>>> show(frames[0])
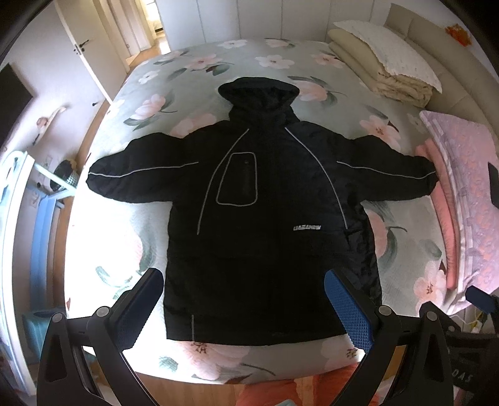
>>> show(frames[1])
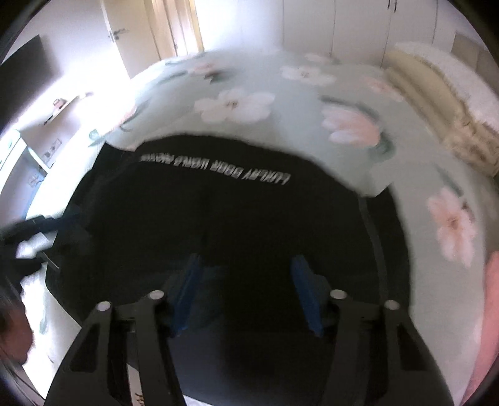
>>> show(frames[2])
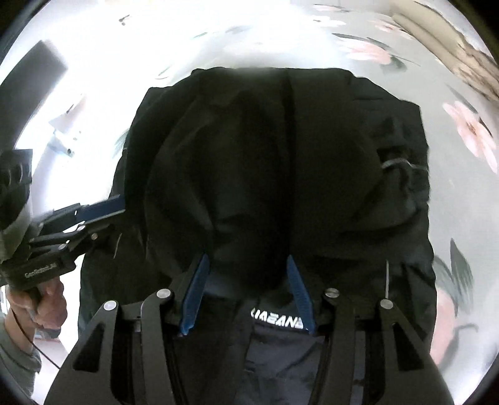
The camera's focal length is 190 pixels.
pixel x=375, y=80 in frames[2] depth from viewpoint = 21.6 centimeters.
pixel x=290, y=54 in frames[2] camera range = 28.7 centimeters.
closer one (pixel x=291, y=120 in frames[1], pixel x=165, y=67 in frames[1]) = Pixel x=291, y=120 in frames[1].
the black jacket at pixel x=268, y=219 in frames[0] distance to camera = 47.6 centimeters.
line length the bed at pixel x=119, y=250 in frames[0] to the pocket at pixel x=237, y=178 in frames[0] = 41.3 centimeters.
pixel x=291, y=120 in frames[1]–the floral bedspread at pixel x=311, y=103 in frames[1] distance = 9.4 centimeters.
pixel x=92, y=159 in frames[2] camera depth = 35.7 centimeters.
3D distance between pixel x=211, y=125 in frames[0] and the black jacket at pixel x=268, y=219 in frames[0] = 35.8 centimeters.
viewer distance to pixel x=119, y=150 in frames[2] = 31.8 centimeters.
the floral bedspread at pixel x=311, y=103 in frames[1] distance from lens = 37.5 centimeters.
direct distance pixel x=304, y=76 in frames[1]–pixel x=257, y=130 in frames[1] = 33.5 centimeters.
